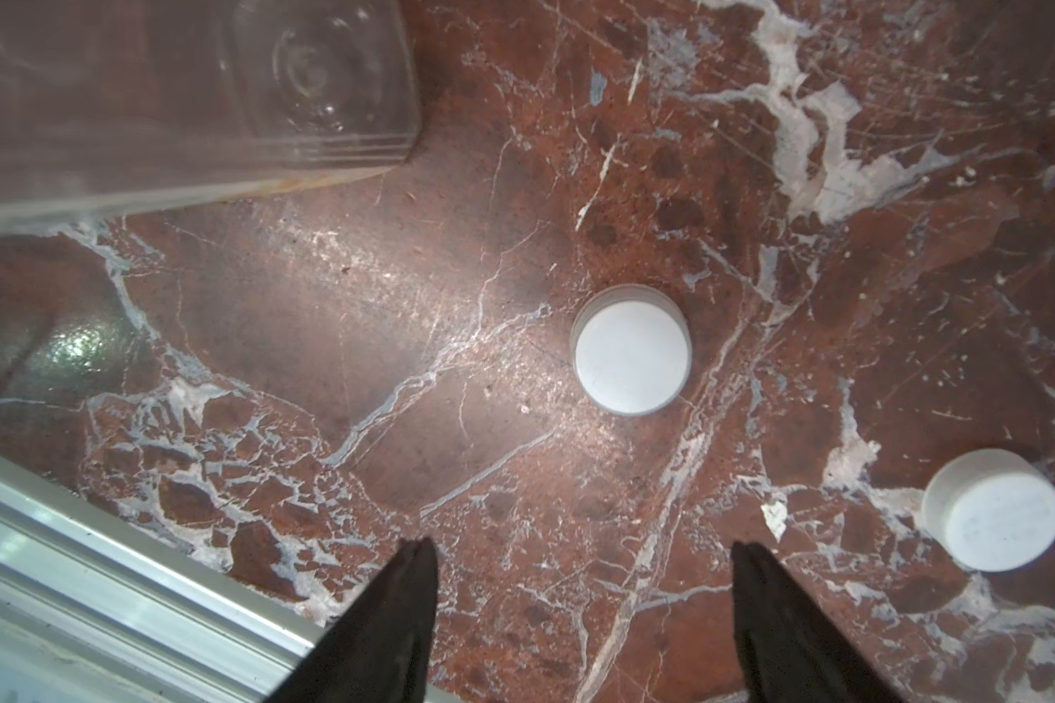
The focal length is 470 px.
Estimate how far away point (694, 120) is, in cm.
14.5
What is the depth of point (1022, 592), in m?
0.185
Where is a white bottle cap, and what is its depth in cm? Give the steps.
Position in the image: (629, 333)
Edge pixels: (631, 285), (631, 415)
Apparent size = 415 - 285 = 130 px
True size ~ 4.1 cm
Depth = focal length * true size / apparent size = 470 * 4.1 / 130 = 14.8 cm
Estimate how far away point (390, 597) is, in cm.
7.7
